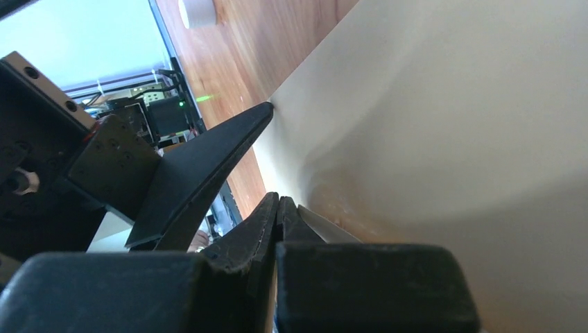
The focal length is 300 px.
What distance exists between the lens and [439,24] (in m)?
0.06

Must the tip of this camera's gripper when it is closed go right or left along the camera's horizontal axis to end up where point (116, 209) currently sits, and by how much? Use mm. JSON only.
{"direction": "left", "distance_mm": 81}

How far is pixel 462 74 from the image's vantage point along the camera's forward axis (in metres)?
0.06

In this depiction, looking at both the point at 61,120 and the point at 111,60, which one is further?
the point at 111,60

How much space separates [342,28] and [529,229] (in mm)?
70

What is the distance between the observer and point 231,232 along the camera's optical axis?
0.311 feet

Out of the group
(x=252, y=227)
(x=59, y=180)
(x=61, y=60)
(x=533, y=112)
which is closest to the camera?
(x=533, y=112)

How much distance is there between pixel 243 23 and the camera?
16.6cm

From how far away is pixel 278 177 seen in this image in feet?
0.65

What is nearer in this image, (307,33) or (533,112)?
(533,112)

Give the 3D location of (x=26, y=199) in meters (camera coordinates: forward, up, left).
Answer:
(0.125, -0.015, 0.112)

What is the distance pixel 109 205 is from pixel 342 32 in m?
0.13

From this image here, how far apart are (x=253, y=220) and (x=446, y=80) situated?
7.4 centimetres

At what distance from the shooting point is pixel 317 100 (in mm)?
117

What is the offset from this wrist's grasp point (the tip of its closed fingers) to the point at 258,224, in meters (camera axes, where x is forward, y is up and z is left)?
(-0.047, -0.002, 0.005)

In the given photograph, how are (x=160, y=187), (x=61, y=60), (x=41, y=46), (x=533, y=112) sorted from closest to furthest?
1. (x=533, y=112)
2. (x=160, y=187)
3. (x=41, y=46)
4. (x=61, y=60)

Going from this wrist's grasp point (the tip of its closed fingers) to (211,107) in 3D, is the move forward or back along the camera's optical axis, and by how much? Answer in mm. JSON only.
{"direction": "forward", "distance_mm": 209}

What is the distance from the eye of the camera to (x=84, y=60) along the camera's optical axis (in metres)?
0.70

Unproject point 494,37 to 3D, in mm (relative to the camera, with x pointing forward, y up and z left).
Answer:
(52, 23, -36)

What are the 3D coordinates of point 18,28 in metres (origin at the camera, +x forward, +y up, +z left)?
(0.578, 0.266, 0.533)

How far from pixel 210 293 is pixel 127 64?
87.6 centimetres

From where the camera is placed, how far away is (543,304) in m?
0.06

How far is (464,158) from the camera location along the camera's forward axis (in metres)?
0.07

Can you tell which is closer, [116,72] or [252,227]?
[252,227]

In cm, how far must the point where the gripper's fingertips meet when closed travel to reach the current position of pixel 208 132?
6.2

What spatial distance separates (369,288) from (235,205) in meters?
0.42

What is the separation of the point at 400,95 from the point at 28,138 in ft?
0.52
